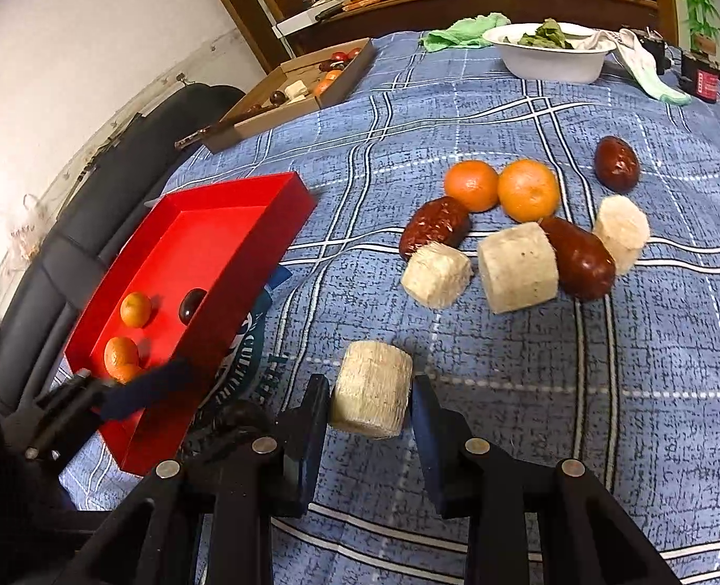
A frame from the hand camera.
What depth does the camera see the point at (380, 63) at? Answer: about 44.1 centimetres
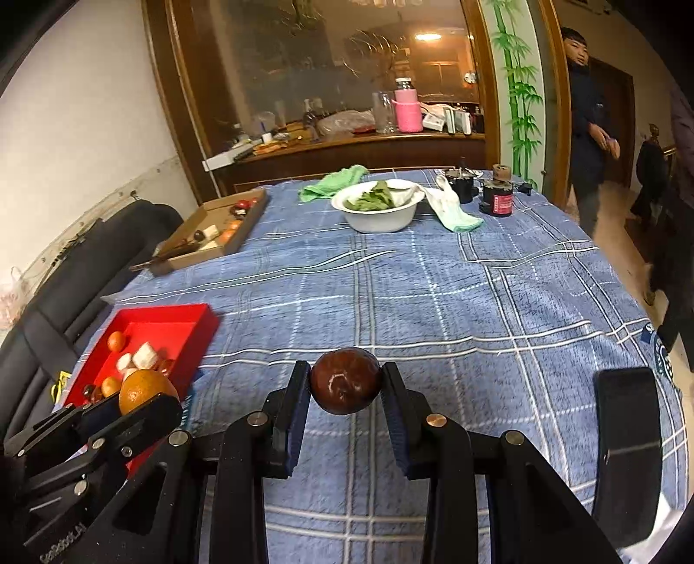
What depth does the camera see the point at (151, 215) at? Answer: about 106.6 centimetres
